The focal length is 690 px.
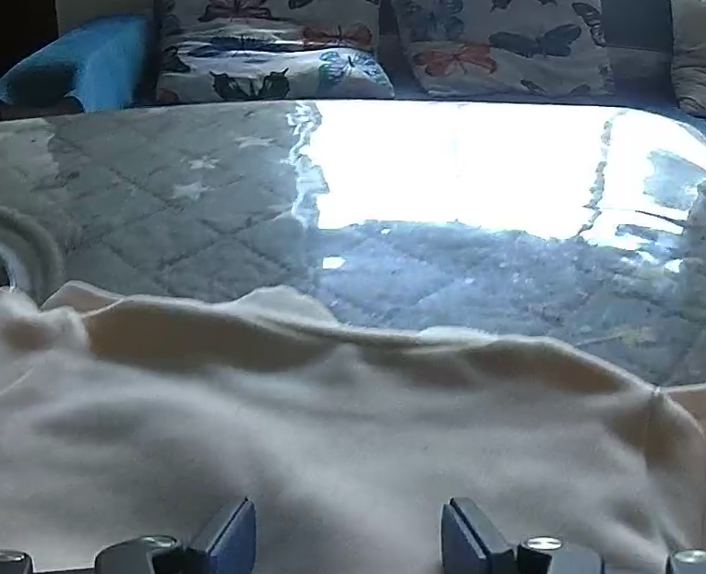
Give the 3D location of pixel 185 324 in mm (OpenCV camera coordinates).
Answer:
(-60, 13, 242)

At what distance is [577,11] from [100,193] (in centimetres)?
176.8

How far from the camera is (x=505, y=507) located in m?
0.175

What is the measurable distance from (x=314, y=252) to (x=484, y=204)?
0.363 ft

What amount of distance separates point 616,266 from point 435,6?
167.1cm

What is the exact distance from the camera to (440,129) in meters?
0.501

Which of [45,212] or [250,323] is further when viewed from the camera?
[45,212]

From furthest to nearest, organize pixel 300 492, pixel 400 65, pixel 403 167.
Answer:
pixel 400 65
pixel 403 167
pixel 300 492

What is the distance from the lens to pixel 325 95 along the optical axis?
1653mm

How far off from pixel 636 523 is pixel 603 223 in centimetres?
23.6

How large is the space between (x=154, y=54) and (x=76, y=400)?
5.941 feet

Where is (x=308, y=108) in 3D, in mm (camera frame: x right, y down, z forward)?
(-36, -146, 545)

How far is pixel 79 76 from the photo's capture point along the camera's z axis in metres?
1.314

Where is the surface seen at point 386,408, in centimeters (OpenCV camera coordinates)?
(1.0, 3.8, 21.3)

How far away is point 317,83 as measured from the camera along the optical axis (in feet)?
5.406

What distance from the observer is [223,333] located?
0.785 feet

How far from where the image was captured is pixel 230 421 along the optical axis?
20.1 centimetres

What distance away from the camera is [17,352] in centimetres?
22.5

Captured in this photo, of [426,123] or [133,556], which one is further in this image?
[426,123]

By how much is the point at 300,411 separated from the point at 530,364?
0.078 m

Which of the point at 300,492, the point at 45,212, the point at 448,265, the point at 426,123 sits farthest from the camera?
the point at 426,123

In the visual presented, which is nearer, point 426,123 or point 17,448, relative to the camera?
point 17,448

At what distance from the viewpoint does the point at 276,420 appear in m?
0.205
